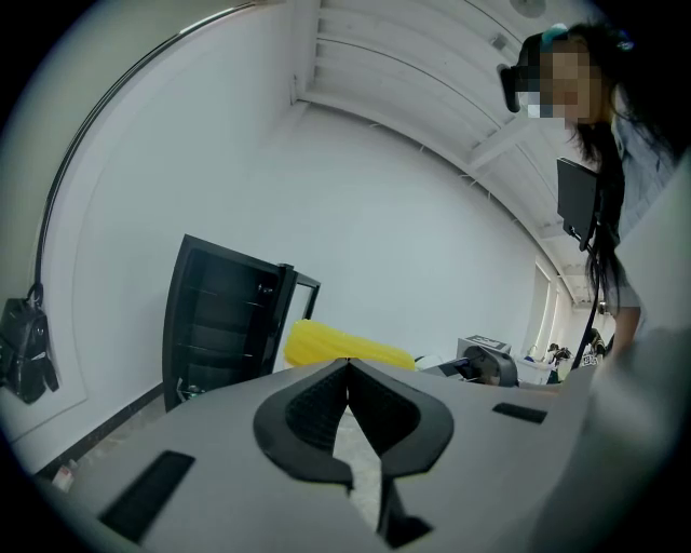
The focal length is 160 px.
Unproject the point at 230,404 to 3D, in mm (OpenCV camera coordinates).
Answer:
(-45, 50, 46)

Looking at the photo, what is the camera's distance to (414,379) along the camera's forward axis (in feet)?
0.239

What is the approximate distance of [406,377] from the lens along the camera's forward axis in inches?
2.98

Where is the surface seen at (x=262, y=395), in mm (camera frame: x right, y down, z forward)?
(-36, 51, 56)

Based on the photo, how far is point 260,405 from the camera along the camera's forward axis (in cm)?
4.9

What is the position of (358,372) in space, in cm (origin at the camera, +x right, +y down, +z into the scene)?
(0.8, 5.7, 8.9)

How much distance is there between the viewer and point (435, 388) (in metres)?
0.062

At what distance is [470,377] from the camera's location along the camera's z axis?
13.6 cm

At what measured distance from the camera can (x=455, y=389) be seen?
0.059m

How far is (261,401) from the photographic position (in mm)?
52

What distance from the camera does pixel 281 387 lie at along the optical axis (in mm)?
65

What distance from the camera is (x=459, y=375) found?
130 mm
